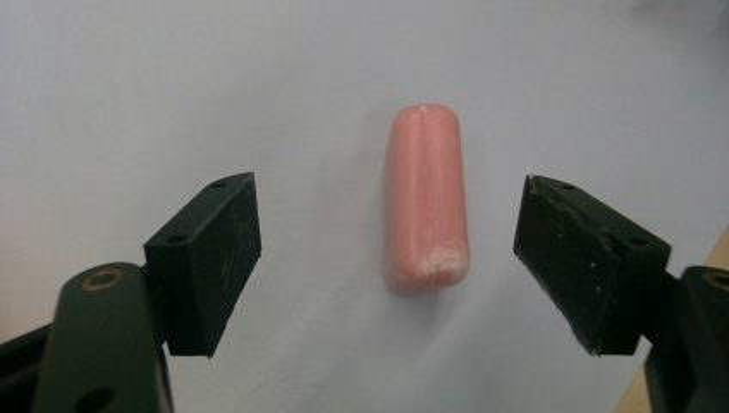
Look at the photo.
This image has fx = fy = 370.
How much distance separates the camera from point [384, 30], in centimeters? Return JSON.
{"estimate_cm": 23.4}

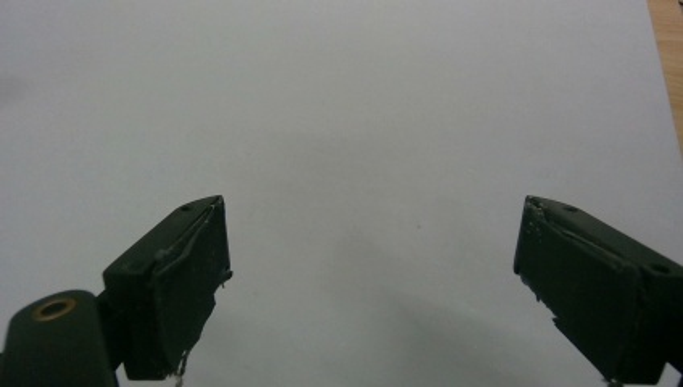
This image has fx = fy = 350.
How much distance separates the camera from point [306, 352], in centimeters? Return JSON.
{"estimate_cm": 12.4}

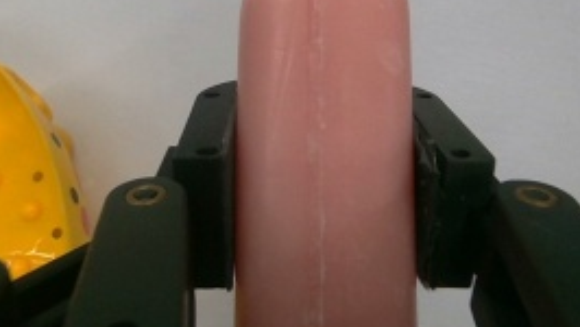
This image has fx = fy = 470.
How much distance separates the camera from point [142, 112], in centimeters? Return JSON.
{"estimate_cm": 21.1}

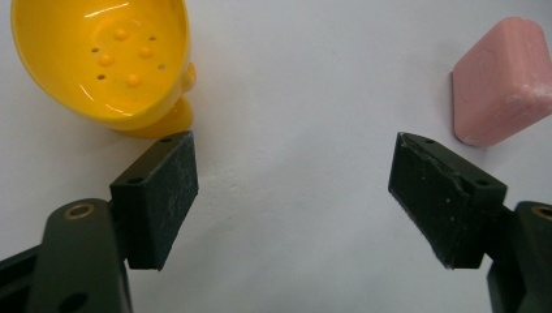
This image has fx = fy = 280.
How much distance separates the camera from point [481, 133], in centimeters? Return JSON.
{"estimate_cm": 18.4}

